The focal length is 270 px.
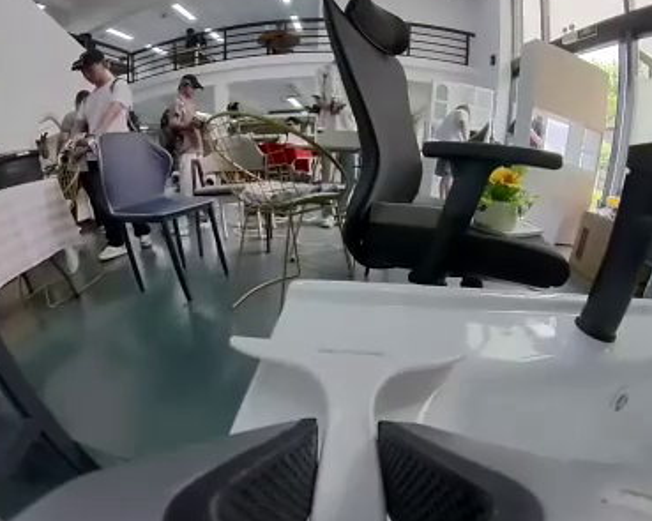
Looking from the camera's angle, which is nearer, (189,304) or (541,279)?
(541,279)

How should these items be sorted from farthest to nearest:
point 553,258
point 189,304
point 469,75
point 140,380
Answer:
point 469,75 > point 189,304 > point 140,380 > point 553,258

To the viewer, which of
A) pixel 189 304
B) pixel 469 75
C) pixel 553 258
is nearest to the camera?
pixel 553 258

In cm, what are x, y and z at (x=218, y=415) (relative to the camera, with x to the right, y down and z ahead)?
(-30.0, 41.3, 62.5)

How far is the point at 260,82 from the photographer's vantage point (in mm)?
5237

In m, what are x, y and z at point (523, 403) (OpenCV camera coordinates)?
(0.122, 0.086, 0.124)

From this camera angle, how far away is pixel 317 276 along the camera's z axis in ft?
4.798

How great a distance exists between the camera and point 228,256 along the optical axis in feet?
5.683

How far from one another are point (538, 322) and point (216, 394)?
0.798m

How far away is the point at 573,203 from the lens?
6.876 feet

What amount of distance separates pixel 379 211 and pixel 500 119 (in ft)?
15.528

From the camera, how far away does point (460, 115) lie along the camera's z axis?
9.252 ft

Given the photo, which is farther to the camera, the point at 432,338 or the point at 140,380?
the point at 140,380

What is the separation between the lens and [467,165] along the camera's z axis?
16.28 inches

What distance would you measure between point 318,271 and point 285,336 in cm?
134.4

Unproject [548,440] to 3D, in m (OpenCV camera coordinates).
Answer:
(0.130, 0.103, 0.104)

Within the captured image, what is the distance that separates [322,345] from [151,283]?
5.174 feet

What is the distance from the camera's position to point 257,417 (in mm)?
125

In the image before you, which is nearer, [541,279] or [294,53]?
[541,279]

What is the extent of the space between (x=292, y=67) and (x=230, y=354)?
5966 millimetres

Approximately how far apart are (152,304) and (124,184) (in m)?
0.616

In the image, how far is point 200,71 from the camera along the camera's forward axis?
5.042m

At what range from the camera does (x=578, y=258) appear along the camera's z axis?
5.290 feet
